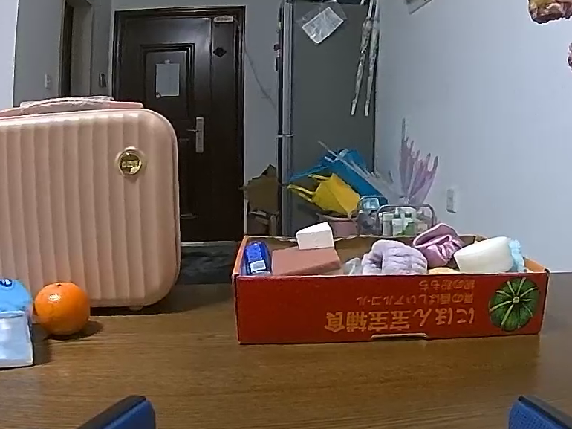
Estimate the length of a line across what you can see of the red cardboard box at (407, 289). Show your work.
Physical span ≈ 32.3 cm
Endpoints: (234, 289), (547, 289)
Apparent span = 547 - 234 = 313 px
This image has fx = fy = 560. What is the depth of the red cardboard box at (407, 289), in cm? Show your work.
Depth = focal length * physical span / apparent span = 560 * 32.3 / 313 = 57.8 cm
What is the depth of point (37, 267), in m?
0.582
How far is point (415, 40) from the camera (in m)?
2.444
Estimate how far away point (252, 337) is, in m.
0.540
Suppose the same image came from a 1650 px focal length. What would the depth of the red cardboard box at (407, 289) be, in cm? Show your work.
Depth = focal length * physical span / apparent span = 1650 * 32.3 / 313 = 170.3 cm
